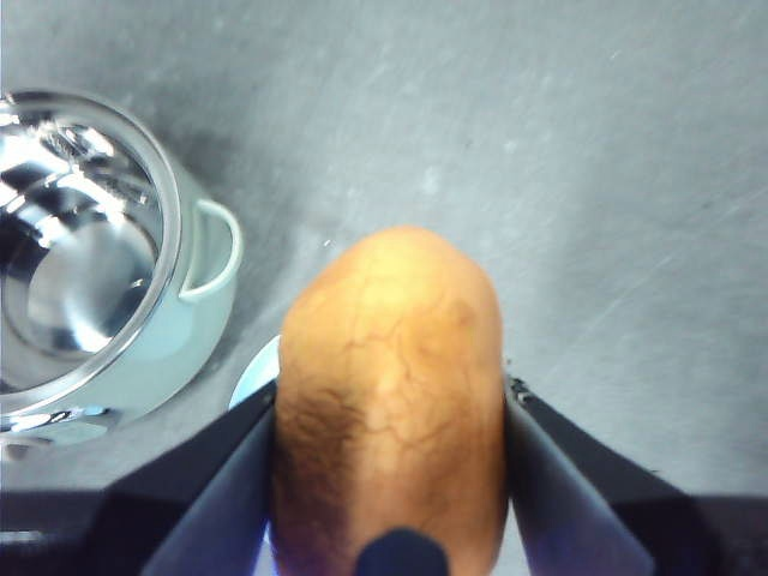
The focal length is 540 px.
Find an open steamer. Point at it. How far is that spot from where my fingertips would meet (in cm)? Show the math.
Where the fingertips would meet: at (393, 390), depth: about 13.4 cm
Open steamer: at (175, 337), depth: about 38.1 cm
Ahead = object depth - fingertip depth = 38.1 - 13.4 = 24.7 cm
Right of the fingertips: about -15.3 cm
Down from the fingertips: about 1.0 cm
Distance = sqrt(ahead^2 + right^2 + down^2) = sqrt(24.7^2 + (-15.3)^2 + 1.0^2) = 29.1 cm
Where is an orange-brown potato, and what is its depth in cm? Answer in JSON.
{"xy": [391, 325], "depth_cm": 9.6}
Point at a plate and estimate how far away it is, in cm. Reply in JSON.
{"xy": [255, 369], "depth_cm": 44.4}
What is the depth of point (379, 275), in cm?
10.3
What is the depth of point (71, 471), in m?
0.445
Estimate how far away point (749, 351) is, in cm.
46.2
